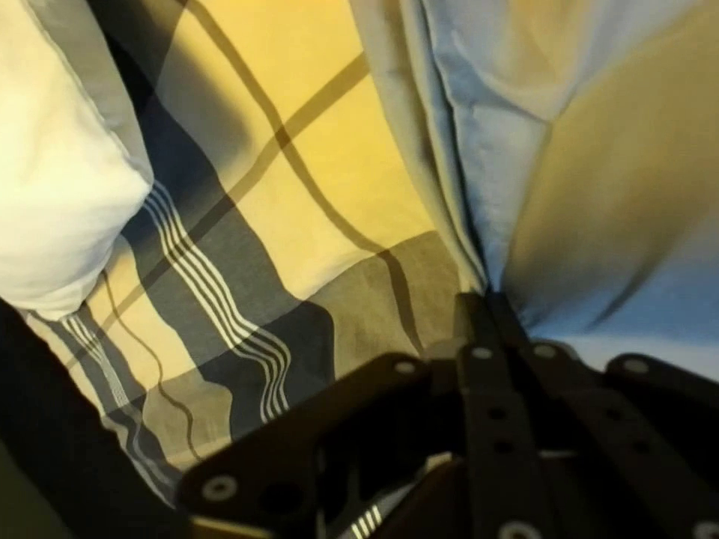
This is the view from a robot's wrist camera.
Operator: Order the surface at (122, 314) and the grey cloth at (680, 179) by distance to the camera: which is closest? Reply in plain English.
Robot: Closer: the grey cloth at (680, 179)
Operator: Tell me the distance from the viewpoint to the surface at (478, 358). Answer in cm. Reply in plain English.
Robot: 12.3 cm from the camera.
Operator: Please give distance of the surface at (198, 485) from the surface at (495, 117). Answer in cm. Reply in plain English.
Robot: Somewhere around 13.1 cm.
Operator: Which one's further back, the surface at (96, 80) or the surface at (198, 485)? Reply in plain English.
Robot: The surface at (96, 80).
